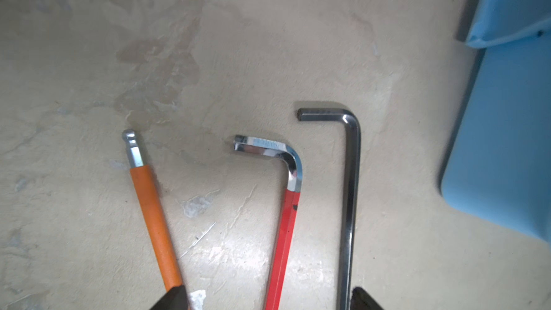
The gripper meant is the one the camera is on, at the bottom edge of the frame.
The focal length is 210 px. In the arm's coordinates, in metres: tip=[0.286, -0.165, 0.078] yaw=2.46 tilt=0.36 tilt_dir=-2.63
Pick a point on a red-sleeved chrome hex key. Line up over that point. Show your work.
Red-sleeved chrome hex key: at (285, 233)
Where the gripper would land: (253, 240)
Gap right in the image ~ 0.022 m
Gap up in the image ~ 0.008 m
Image right, in the arm's axes = (cos(yaw), sin(yaw)) = (cos(2.46), sin(2.46)) = (-0.777, 0.630)
Image up, in the arm's axes = (-sin(yaw), cos(yaw)) = (-0.630, -0.777)
Move = gap right * image right + gap up * image up = 0.022 * (-0.777, 0.630) + 0.008 * (-0.630, -0.777) = (-0.022, 0.008) m
Goal = tip + move = (0.286, -0.165) + (-0.022, 0.008) = (0.264, -0.157) m
Distance to move = sqrt((-0.022)**2 + 0.008**2) = 0.023 m
Already lined up (within 0.02 m)? 0.023 >= 0.02, so no
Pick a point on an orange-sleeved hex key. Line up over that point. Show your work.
Orange-sleeved hex key: at (154, 220)
Where the gripper would land: (253, 240)
Gap right in the image ~ -0.065 m
Gap up in the image ~ 0.020 m
Image right, in the arm's axes = (cos(yaw), sin(yaw)) = (cos(2.46), sin(2.46)) = (-0.777, 0.630)
Image up, in the arm's axes = (-sin(yaw), cos(yaw)) = (-0.630, -0.777)
Move = gap right * image right + gap up * image up = -0.065 * (-0.777, 0.630) + 0.020 * (-0.630, -0.777) = (0.038, -0.056) m
Goal = tip + move = (0.286, -0.165) + (0.038, -0.056) = (0.324, -0.221) m
Distance to move = sqrt(0.038**2 + (-0.056)**2) = 0.068 m
Already lined up (within 0.02 m)? 0.068 >= 0.02, so no
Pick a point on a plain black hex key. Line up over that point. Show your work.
Plain black hex key: at (350, 210)
Where the gripper would land: (253, 240)
Gap right in the image ~ 0.075 m
Gap up in the image ~ 0.020 m
Image right, in the arm's axes = (cos(yaw), sin(yaw)) = (cos(2.46), sin(2.46)) = (-0.777, 0.630)
Image up, in the arm's axes = (-sin(yaw), cos(yaw)) = (-0.630, -0.777)
Move = gap right * image right + gap up * image up = 0.075 * (-0.777, 0.630) + 0.020 * (-0.630, -0.777) = (-0.071, 0.032) m
Goal = tip + move = (0.286, -0.165) + (-0.071, 0.032) = (0.215, -0.133) m
Distance to move = sqrt((-0.071)**2 + 0.032**2) = 0.078 m
Already lined up (within 0.02 m)? 0.078 >= 0.02, so no
